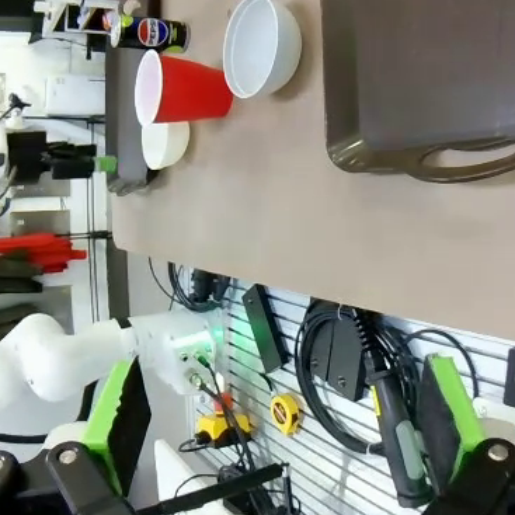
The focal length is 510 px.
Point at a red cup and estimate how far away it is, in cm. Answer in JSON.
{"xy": [177, 89], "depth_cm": 59.4}
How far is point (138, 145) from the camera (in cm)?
92.2
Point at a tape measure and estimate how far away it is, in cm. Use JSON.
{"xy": [286, 411], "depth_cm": 81.0}
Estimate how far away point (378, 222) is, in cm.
44.4
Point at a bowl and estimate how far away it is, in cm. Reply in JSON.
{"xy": [261, 44], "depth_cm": 56.9}
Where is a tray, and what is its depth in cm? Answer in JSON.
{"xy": [498, 39], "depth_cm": 32.0}
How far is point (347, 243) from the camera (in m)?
0.48
